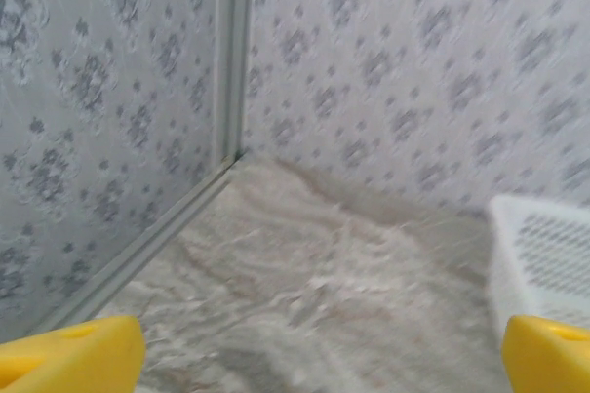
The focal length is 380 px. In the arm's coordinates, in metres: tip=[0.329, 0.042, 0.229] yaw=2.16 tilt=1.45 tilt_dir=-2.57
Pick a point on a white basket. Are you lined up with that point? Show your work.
White basket: pixel (558, 254)
Going straight down, the gripper lands: below the image
Error right in the image ~ 0.289 m
Error up in the image ~ 0.256 m
Image right, in the arm's axes = (cos(yaw), sin(yaw)) = (cos(2.16), sin(2.16)) = (-0.556, 0.831)
Image up, in the arm's axes = (-sin(yaw), cos(yaw)) = (-0.831, -0.556)
Move = error right * image right + error up * image up = 0.289 * (-0.556, 0.831) + 0.256 * (-0.831, -0.556) = (-0.373, 0.098) m
Goal = tip + move = (0.329, 0.042) + (-0.373, 0.098) = (-0.044, 0.140) m
Length of the move = sqrt((-0.373)**2 + 0.098**2) = 0.386 m
Lined up (within 0.02 m)? 0.386 >= 0.02, so no
